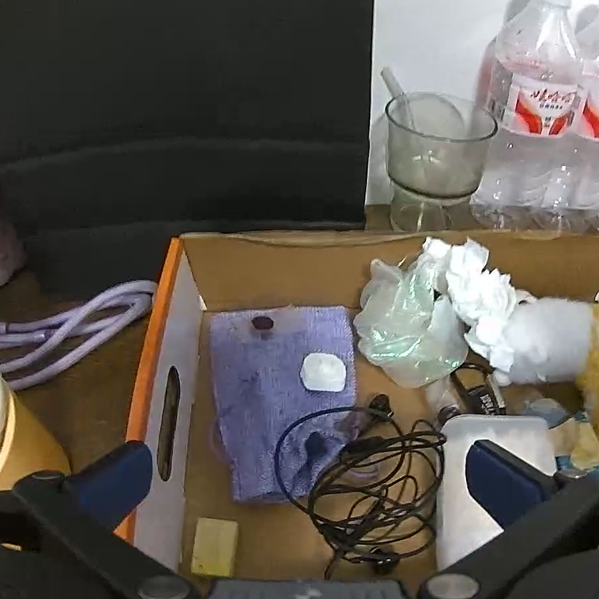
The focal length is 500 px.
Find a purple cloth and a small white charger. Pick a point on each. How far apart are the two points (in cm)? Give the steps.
Purple cloth: at (280, 390), depth ≈ 29.1 cm
Small white charger: at (328, 371), depth ≈ 30.3 cm
Offset in the image plane ≈ 3.0 cm
Depth offset = 30.3 - 29.1 = 1.2 cm
Total distance = √(offset in the image plane² + depth offset²) = √(3.0² + 1.2²) = 3.2 cm
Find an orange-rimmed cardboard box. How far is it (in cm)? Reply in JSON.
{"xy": [155, 344], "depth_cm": 24.7}
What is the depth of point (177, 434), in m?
0.27
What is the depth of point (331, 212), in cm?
31.5
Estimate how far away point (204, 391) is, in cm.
31.0
